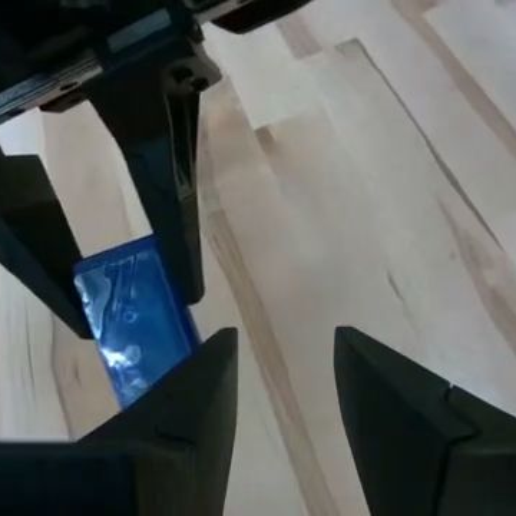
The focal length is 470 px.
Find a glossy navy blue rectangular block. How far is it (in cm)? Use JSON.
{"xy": [138, 316], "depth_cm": 15.2}
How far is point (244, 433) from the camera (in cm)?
20.9
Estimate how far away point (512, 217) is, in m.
0.231
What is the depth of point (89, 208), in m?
0.281
